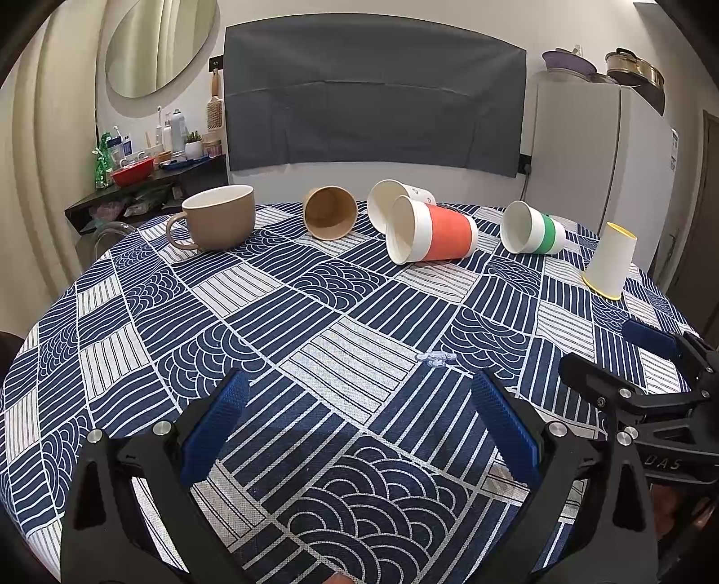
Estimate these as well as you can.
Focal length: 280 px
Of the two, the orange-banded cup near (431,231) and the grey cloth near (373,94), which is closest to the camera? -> The orange-banded cup is closer to the camera.
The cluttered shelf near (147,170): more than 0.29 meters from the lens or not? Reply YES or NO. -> YES.
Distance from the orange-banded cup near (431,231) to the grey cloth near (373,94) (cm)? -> It comes to 80.8 centimeters.
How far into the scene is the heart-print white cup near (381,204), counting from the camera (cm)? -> Depth: 36.6 centimeters.
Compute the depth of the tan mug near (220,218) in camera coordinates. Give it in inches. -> Maybe 11.3 inches.
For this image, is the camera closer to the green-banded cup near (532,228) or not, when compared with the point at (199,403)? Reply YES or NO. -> NO.
